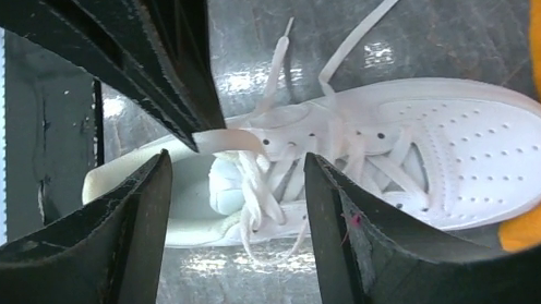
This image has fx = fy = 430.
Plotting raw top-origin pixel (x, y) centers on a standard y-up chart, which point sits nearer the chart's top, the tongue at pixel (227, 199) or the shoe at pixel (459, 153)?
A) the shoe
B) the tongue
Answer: B
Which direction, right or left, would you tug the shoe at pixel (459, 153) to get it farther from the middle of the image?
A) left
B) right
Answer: B
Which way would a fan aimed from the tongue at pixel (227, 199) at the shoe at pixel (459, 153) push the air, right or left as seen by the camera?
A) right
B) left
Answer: A
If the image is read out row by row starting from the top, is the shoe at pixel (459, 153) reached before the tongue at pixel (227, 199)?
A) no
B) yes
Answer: B
